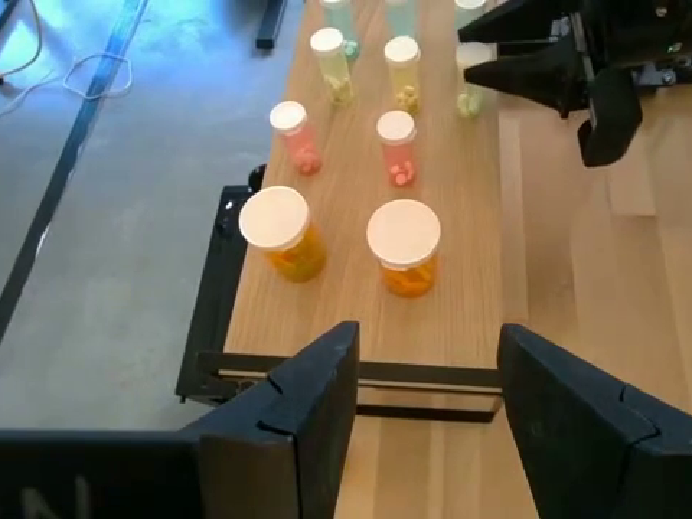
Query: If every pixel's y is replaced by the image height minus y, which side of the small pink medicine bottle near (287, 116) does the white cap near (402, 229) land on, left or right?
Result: right
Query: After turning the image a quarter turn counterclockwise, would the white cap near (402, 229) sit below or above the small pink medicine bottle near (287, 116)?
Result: above
